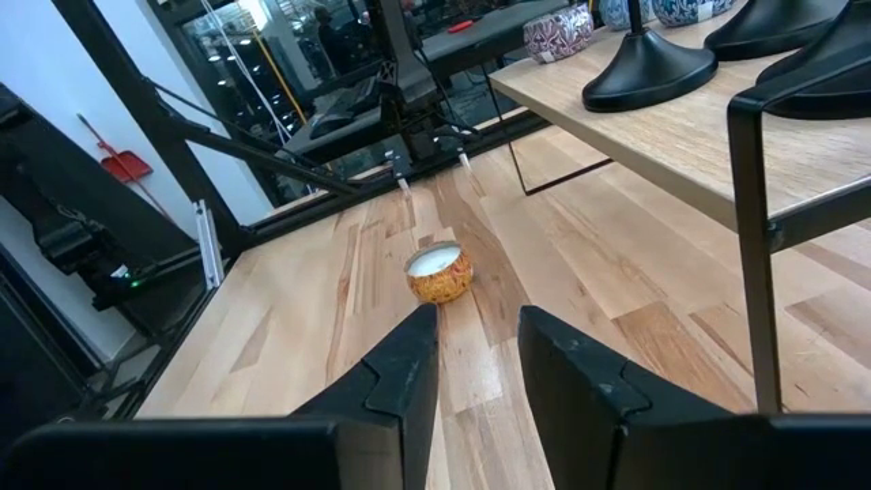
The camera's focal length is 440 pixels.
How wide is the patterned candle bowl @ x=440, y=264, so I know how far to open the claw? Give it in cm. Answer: Around 6.0 cm.
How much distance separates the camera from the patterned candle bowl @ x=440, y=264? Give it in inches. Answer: Around 15.7 in.
